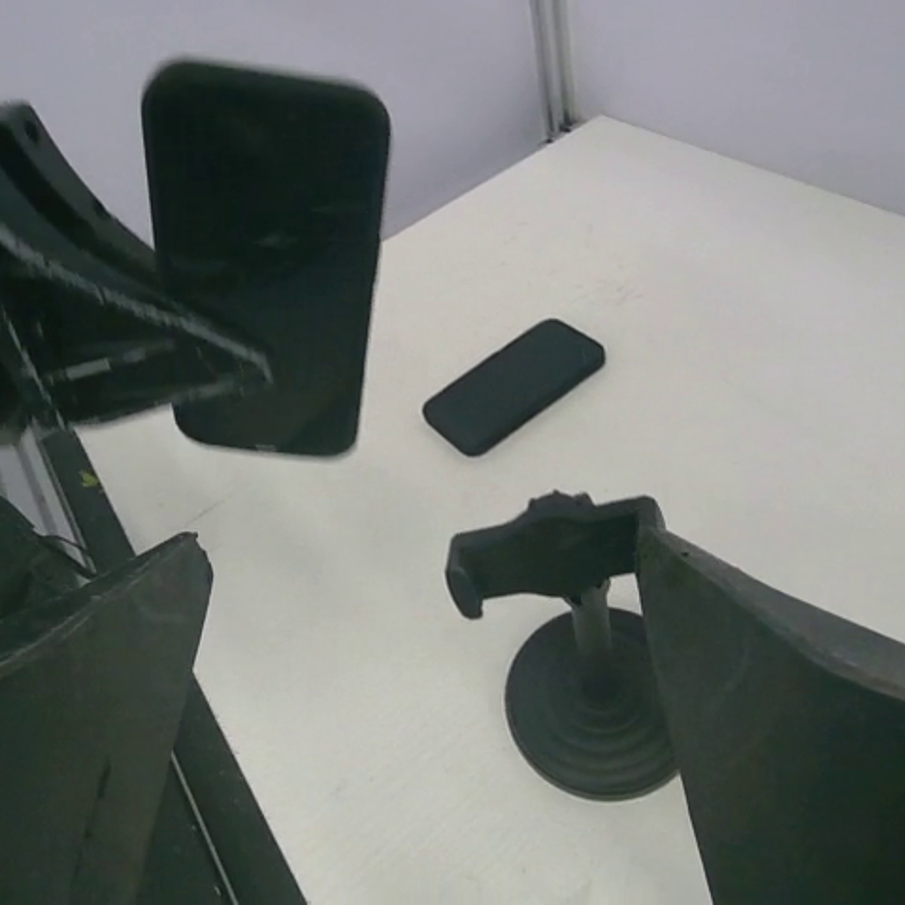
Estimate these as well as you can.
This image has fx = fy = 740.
fingertip-to-clamp stand at 581,698 distance - 0.306 metres
